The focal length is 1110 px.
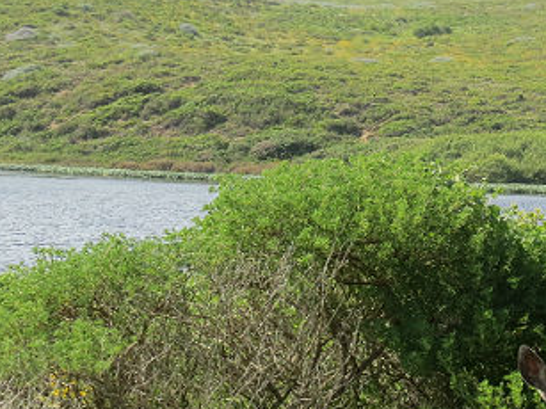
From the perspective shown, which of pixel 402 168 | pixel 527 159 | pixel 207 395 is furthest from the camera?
pixel 527 159

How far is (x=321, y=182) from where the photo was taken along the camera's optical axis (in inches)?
402

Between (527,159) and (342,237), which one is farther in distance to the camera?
(527,159)

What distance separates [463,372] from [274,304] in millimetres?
1738

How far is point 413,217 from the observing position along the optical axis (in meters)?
9.64

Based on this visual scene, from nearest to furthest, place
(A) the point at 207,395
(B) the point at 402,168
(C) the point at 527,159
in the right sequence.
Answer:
1. (A) the point at 207,395
2. (B) the point at 402,168
3. (C) the point at 527,159

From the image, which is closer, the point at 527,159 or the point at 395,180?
the point at 395,180

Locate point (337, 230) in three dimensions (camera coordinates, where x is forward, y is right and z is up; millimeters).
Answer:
(9710, 562, -227)

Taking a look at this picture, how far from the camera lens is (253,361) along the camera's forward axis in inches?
361

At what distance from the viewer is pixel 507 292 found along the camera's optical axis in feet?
32.7

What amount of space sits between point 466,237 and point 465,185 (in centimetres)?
49

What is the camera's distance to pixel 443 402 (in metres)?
9.98

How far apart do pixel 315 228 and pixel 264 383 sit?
1.55 meters

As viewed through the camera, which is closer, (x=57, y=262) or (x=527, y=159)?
(x=57, y=262)

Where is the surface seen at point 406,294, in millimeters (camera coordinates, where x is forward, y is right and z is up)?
(10003, 1212, -817)

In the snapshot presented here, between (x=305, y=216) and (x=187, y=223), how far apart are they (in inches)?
1141

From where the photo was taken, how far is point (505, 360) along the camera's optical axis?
9.70m

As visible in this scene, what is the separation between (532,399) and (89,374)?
3670 mm

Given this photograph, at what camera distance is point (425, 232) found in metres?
9.77

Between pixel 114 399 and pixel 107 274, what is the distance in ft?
3.65

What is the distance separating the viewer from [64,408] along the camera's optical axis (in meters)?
8.94

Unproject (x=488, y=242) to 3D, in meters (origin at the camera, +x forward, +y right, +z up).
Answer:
(10.02, 1.97, -0.35)

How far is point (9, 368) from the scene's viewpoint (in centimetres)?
913
